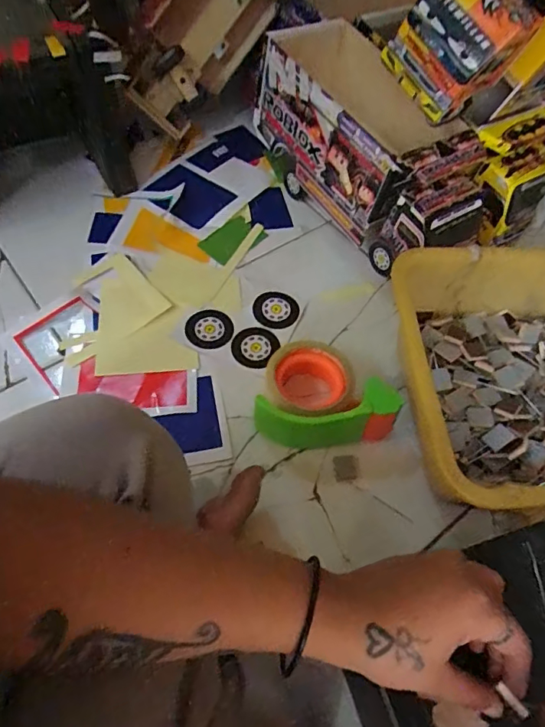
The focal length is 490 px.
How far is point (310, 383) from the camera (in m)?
0.490
